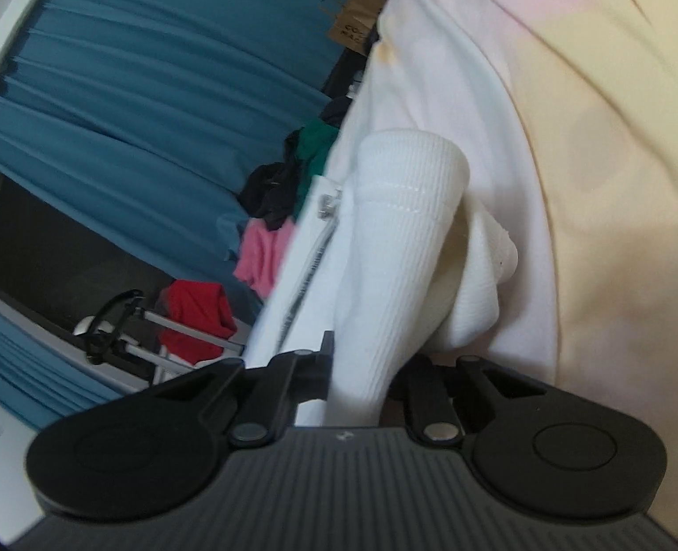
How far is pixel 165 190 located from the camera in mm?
1242

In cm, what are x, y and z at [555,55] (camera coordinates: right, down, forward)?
(11.5, -11.6, 11.6)

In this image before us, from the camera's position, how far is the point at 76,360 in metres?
1.418

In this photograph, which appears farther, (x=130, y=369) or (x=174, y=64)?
(x=130, y=369)

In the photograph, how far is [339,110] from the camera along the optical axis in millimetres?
857

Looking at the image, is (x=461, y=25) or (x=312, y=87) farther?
(x=312, y=87)

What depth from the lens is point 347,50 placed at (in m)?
1.164

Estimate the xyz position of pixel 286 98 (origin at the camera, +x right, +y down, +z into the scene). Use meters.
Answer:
(-0.230, -0.758, 1.255)

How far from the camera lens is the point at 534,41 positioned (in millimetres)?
130

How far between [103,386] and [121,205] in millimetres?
982

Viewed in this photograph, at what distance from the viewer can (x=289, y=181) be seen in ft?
3.326

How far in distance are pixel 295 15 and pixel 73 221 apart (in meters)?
1.491

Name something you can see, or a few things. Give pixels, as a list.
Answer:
- ribbed cuff [398,233]

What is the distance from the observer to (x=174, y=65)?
3.561 ft

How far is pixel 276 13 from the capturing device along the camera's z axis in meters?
1.117

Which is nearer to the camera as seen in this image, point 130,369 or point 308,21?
point 308,21

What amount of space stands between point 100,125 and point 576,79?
162.6 cm

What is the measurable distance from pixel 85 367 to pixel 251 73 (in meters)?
1.806
